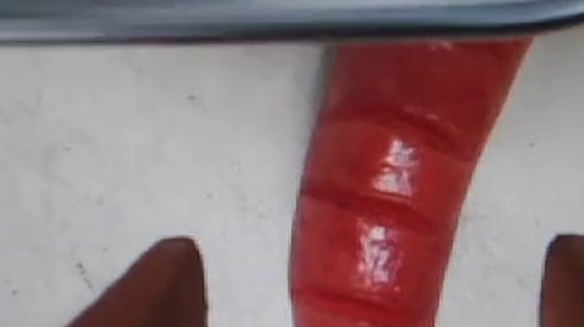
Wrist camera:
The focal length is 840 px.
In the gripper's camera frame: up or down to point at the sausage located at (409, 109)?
Up

